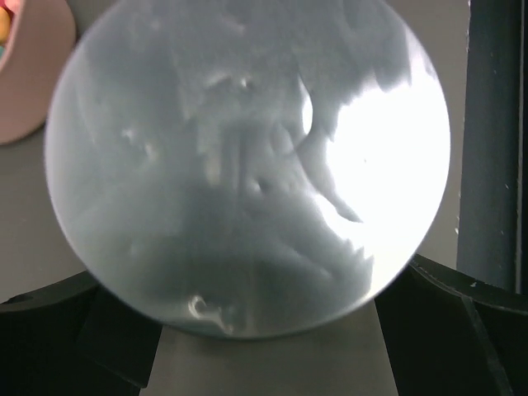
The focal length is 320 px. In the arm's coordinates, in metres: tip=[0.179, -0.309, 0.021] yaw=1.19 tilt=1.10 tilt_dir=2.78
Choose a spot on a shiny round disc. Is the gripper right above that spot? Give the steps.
Shiny round disc: at (248, 150)
Spot straight below the gripper: (270, 239)
Gap right in the picture ≈ 0.001 m
Gap up in the picture ≈ 0.008 m
Picture right, in the arm's axes = (cos(yaw), sin(yaw)) = (cos(1.19), sin(1.19)) = (0.372, 0.928)
Picture up, in the arm's axes = (-sin(yaw), cos(yaw)) = (-0.928, 0.372)
Move = gap right · picture right + gap up · picture up = 0.001 · (0.372, 0.928) + 0.008 · (-0.928, 0.372) = (-0.007, 0.004) m
New position = tip + move = (0.179, -0.309) + (-0.007, 0.004) = (0.172, -0.305) m
Length of the move = √((-0.007)² + 0.004²) = 0.008 m
Lined up (within 0.02 m)? 0.008 < 0.02, so yes
